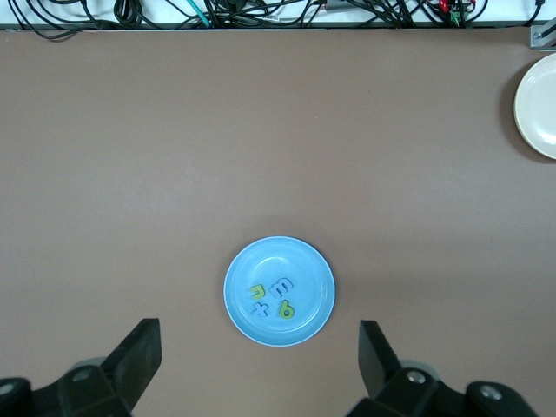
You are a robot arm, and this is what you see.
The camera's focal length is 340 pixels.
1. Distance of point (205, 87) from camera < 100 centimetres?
yes
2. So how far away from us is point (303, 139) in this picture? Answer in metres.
It's 0.632 metres away.
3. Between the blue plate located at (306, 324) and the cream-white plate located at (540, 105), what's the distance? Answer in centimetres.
Around 59.7 centimetres.
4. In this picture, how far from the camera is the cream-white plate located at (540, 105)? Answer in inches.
The camera is 24.5 inches from the cream-white plate located at (540, 105).
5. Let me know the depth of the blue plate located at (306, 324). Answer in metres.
Close to 0.616 metres.
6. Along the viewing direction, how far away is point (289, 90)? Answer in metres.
Around 0.633 metres.
